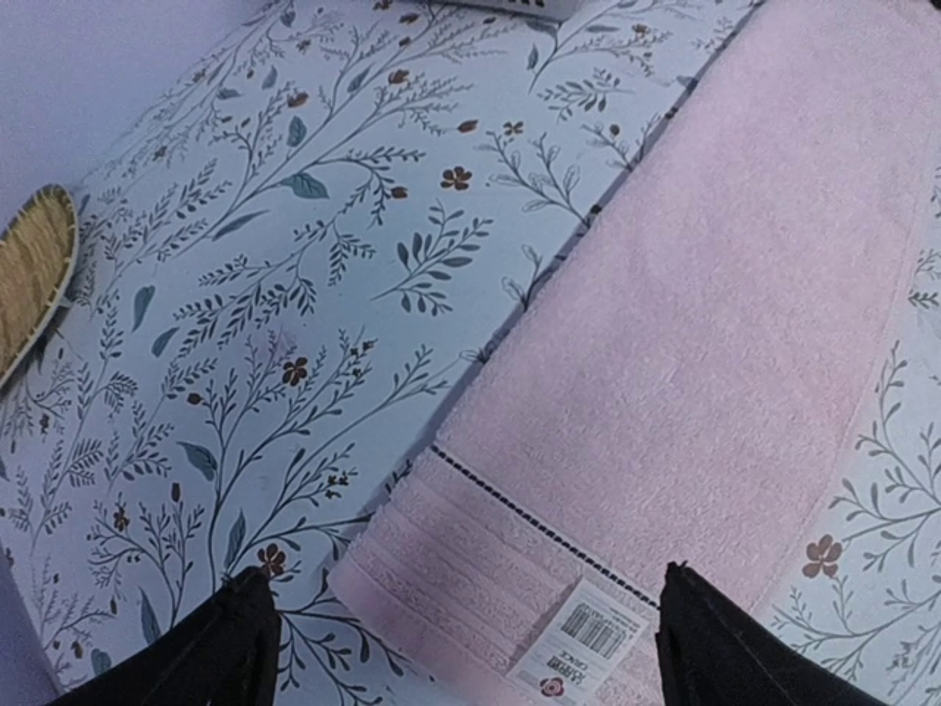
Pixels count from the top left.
The fingertips will meet the white label near <593, 631> after a gripper-frame move of 0.048 metres right, 0.083 metres down and 0.041 metres forward.
Distance from the fingertips to the pink towel near <657, 419>: 0.124 metres.
